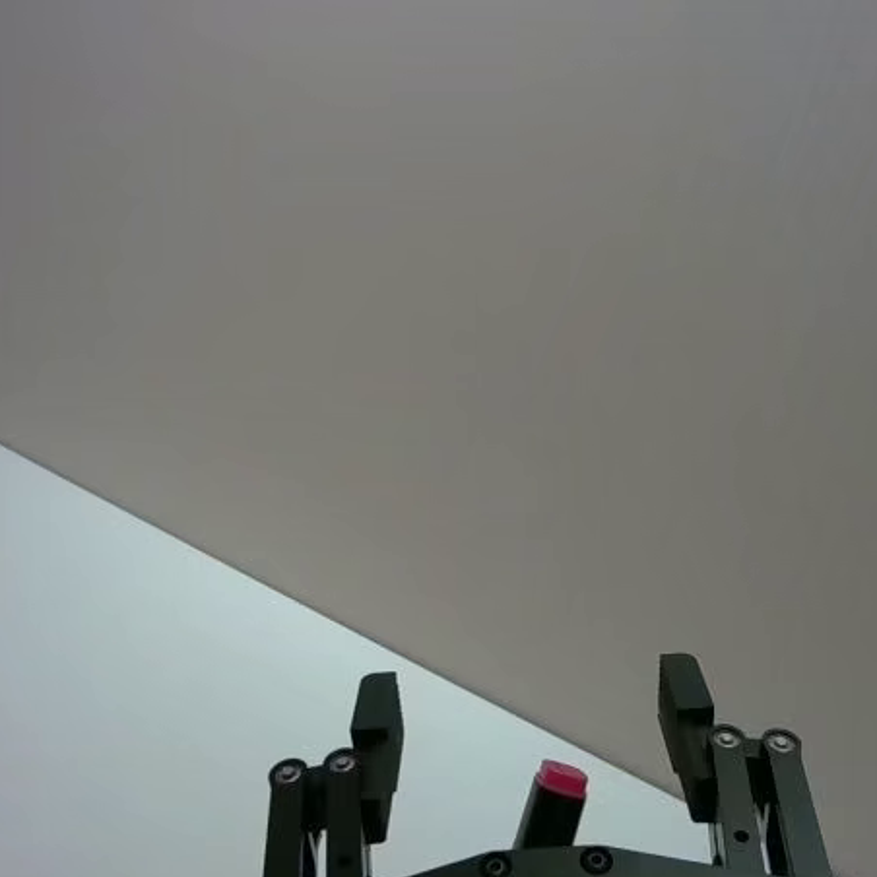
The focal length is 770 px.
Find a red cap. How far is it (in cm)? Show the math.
Location: (557, 777)
Opposite edges: (538, 773), (585, 785)
Apparent size = √((585 - 538)² + (785 - 773)²) = 49 px
True size ≈ 1.3 cm
Distance from the camera = focal length × true size / apparent size = 770 × 1.3 / 49 = 20.4 cm
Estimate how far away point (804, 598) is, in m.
0.384
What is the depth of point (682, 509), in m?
0.406
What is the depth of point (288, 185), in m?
0.492
